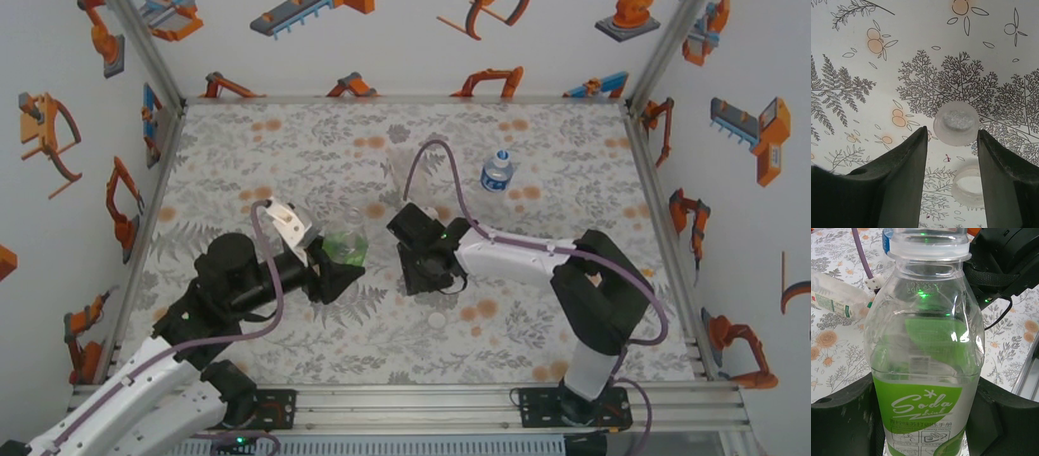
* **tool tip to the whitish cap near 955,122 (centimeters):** 1.6
